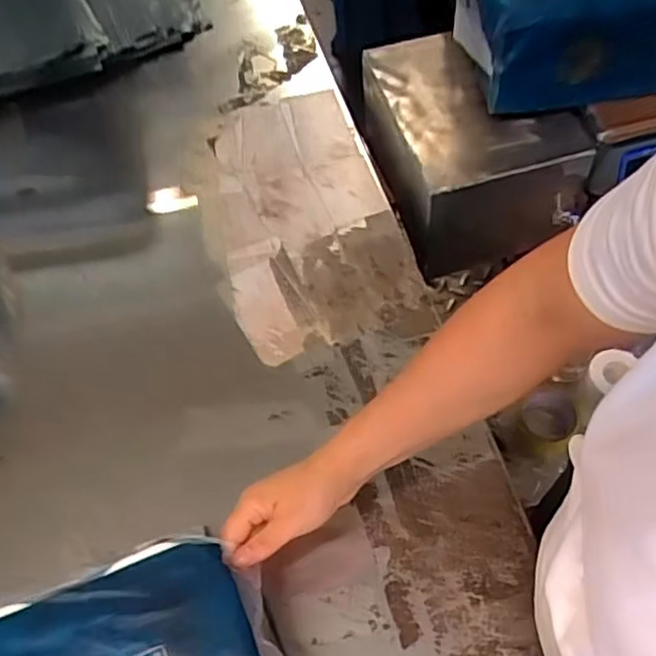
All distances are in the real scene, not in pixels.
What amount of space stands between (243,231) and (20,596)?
436 mm

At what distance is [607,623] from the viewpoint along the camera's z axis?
10.92 inches

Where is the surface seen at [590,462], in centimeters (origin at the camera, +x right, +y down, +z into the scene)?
(14.0, 7.1, 32.3)

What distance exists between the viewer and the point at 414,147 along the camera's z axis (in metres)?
0.761

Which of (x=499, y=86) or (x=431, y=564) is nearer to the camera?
(x=431, y=564)

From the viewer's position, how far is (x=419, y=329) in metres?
0.709

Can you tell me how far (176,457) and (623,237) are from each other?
48.1cm

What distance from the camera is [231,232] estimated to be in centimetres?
77.8

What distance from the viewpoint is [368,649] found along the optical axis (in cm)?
53.3

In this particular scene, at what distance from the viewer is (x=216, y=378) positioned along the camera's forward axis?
686 mm

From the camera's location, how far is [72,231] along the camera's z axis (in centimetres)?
151.1

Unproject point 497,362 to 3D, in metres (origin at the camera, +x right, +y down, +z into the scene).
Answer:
(0.119, 0.025, 0.442)

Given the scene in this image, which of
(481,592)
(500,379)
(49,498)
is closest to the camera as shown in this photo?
(500,379)

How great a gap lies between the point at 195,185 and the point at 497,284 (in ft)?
1.571

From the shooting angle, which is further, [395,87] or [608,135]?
[395,87]

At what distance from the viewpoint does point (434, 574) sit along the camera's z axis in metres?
0.563

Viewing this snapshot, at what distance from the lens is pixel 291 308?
2.411ft

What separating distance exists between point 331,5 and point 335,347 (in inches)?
64.10

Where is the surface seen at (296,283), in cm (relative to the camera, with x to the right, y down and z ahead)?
(-3.0, -4.4, 75.3)

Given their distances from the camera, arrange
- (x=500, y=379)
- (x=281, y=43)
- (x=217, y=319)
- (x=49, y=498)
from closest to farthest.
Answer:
(x=500, y=379) → (x=49, y=498) → (x=217, y=319) → (x=281, y=43)

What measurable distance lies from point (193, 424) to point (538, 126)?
19.85 inches

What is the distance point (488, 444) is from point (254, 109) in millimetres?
531

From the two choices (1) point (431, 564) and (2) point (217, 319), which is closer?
(1) point (431, 564)
